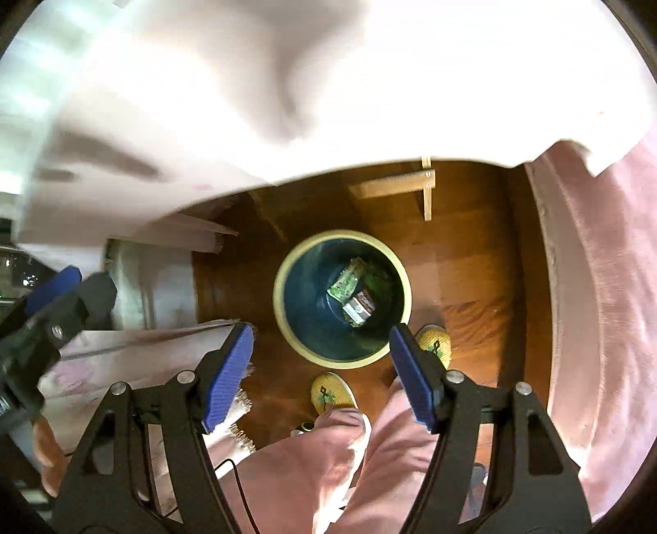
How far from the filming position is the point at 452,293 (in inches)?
26.64

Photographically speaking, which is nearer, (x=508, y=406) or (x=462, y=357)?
(x=508, y=406)

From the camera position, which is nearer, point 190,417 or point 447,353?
point 190,417

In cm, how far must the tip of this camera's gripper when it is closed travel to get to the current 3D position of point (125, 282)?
75.7

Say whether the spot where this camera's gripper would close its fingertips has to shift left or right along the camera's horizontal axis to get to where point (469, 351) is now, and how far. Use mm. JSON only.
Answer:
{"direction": "right", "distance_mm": 456}

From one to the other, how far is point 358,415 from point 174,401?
0.659 m

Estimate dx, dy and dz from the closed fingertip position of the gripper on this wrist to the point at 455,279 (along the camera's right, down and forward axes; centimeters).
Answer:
(39.6, 2.1, 54.6)

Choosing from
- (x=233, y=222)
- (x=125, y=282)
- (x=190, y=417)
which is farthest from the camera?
(x=233, y=222)

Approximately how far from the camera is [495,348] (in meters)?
0.620

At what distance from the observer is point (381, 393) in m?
0.701

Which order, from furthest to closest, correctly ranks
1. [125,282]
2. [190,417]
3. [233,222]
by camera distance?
1. [233,222]
2. [125,282]
3. [190,417]

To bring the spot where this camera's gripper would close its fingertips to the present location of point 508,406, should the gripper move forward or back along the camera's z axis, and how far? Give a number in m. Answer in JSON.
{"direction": "back", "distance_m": 0.074}

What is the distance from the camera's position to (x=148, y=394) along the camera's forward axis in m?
0.063

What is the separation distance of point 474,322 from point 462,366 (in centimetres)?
14.9

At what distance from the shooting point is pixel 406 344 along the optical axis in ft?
0.318

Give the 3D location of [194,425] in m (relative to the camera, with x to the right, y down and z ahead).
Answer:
(-0.038, 0.048, 0.053)

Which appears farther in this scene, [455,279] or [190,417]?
[455,279]

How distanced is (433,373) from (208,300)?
961 millimetres

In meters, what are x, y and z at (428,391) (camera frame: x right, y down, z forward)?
(0.035, 0.044, 0.070)

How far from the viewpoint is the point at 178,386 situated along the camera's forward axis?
0.066m

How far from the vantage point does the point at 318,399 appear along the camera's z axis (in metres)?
0.704

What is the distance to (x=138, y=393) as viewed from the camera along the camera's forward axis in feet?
0.203

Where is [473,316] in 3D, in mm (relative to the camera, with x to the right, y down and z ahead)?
(458, 176, 653)

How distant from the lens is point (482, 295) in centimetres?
64.7

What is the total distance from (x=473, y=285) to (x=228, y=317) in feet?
2.824

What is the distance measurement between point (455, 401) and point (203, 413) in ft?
0.262
